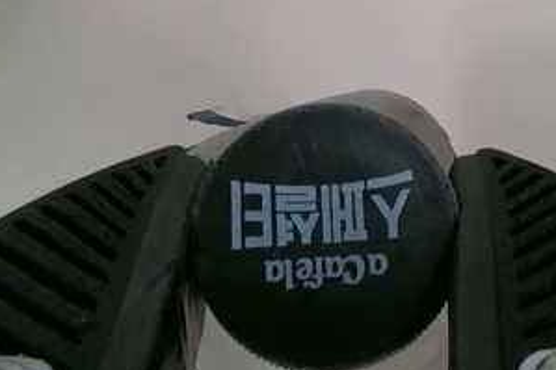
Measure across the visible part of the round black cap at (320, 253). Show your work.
Real span ≈ 3.9 cm
Opposite edges: (310, 368), (335, 105)
Apparent span = √((335 − 310)² + (368 − 105)²) = 264 px
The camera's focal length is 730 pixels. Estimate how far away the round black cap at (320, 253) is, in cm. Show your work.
Depth = focal length × real span ÷ apparent span = 730 × 3.9 ÷ 264 = 10.8 cm
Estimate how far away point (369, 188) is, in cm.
10.7
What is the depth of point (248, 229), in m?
0.105
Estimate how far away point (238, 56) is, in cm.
36.5
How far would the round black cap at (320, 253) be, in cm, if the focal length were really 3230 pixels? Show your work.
Depth = focal length × real span ÷ apparent span = 3230 × 3.9 ÷ 264 = 47.7 cm
